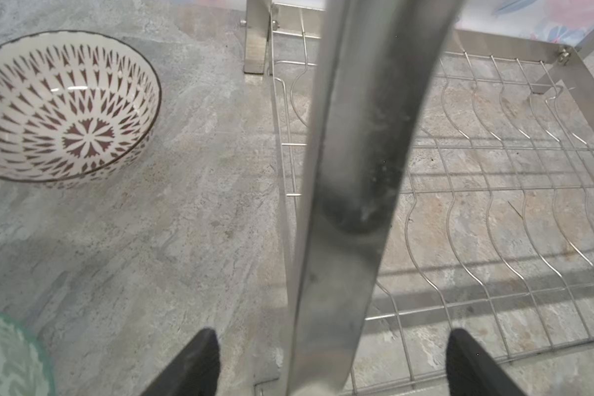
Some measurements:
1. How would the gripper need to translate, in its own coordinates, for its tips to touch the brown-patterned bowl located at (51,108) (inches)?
8.3 inches to the left, 0.2 inches up, 7.0 inches forward
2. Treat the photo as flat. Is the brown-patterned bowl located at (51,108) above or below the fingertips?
above
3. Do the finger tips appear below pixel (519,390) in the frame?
no
